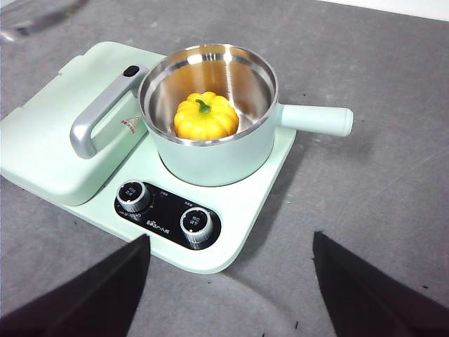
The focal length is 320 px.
Q1. Left or right of the gripper: the yellow pumpkin located at (205, 116)?
A1. Left!

Q2. Is the small steamer located at (210, 154) positioned to the left or right of the gripper in this frame?
A2. Left, no doubt.

Q3. Is the yellow pumpkin located at (205, 116) still farther away than 19 cm along the line the tool tip is pointing? Write 1 for yes and 0 for no.
A3. 1

Q4. What distance along the pointing axis separates the jaws from the small steamer located at (210, 154)?
A4. 20.3 cm from the fingertips.

